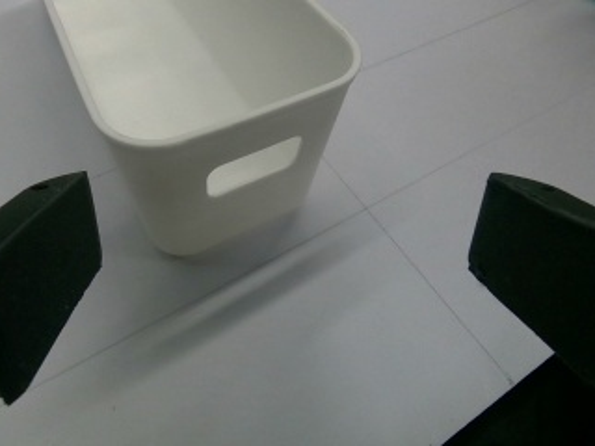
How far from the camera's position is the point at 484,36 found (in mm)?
327

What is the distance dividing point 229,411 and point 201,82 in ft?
0.656

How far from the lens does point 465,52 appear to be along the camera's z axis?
314 mm

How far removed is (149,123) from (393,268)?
16.6cm

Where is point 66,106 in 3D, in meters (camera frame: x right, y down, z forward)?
(-0.145, -0.073, 0.240)

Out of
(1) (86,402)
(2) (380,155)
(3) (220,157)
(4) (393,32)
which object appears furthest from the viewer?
(4) (393,32)

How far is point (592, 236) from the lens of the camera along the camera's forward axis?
72 millimetres

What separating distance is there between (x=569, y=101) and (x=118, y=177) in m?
0.306

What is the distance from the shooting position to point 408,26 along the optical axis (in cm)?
32.2

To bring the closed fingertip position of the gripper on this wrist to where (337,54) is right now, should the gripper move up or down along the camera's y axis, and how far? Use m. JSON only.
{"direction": "up", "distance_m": 0.061}

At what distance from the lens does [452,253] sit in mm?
223

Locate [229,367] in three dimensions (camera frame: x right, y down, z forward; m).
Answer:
(-0.030, 0.064, 0.177)

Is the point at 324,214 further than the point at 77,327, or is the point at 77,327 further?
the point at 324,214

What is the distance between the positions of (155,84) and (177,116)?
1.29 inches

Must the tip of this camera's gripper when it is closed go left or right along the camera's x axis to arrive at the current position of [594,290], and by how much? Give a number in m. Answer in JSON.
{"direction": "right", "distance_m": 0.055}

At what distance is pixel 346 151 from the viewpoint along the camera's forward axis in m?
0.250

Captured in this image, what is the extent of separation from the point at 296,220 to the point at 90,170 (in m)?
0.120

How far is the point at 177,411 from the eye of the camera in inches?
6.48

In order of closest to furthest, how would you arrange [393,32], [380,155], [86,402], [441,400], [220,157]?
1. [220,157]
2. [86,402]
3. [441,400]
4. [380,155]
5. [393,32]

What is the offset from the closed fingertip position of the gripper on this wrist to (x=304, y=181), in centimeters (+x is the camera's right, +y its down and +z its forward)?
(0.8, -1.5, 8.6)

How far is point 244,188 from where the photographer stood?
0.546ft

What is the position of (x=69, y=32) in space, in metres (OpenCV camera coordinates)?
(-0.163, -0.137, 0.272)

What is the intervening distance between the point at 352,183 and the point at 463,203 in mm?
65

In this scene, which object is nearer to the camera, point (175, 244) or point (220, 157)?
point (220, 157)

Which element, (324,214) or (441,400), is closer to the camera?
(441,400)

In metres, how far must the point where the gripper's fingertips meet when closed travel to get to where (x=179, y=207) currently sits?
0.060

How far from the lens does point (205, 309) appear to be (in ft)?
0.618
